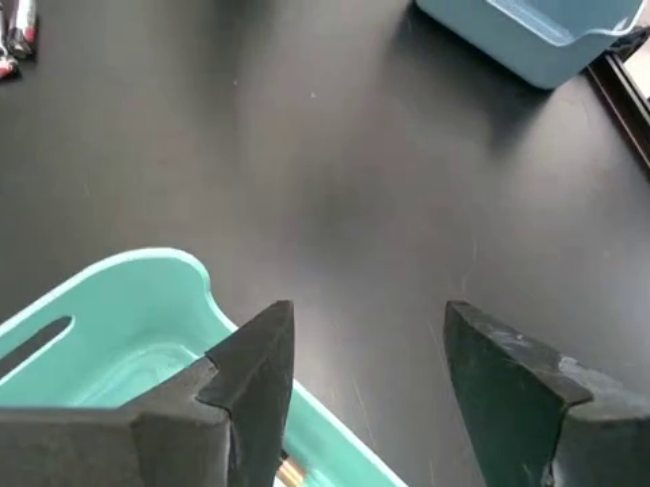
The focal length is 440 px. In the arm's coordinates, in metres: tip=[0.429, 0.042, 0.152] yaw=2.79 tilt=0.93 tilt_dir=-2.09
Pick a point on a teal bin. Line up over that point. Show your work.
Teal bin: at (91, 353)
Going straight down, the gripper lands at: (277, 428)
Error right in the picture ≈ -0.095 m
Error up in the picture ≈ 0.022 m
Picture right, in the arm's axes = (cos(yaw), sin(yaw)) = (cos(2.79), sin(2.79)) = (-0.939, 0.344)
Picture up, in the arm's axes = (-sin(yaw), cos(yaw)) = (-0.344, -0.939)
Move = error right * picture right + error up * picture up = -0.095 * (-0.939, 0.344) + 0.022 * (-0.344, -0.939) = (0.082, -0.053) m
New position = tip + move = (0.429, 0.042) + (0.082, -0.053) = (0.511, -0.011) m
Distance to move = sqrt(0.082^2 + (-0.053)^2) = 0.098 m
Lined up to begin with (within 0.02 m)? 0.098 >= 0.02, so no
